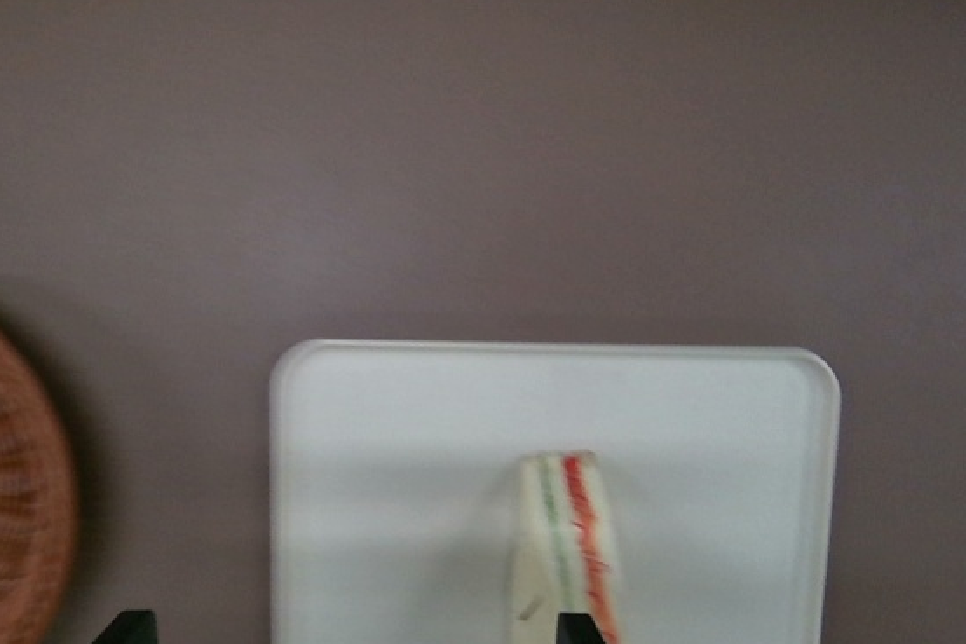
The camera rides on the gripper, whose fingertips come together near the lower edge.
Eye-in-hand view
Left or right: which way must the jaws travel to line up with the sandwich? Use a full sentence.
Horizontally, the sandwich is offset from the gripper to the right.

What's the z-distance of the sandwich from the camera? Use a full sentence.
The distance from the camera to the sandwich is 41.5 cm.

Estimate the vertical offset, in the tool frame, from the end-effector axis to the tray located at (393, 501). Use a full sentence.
The gripper's vertical error to the tray located at (393, 501), expressed in its own frame, is 6.1 cm down.

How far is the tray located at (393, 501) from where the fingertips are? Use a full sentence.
Right now, the tray is 29.0 cm from the gripper tips.

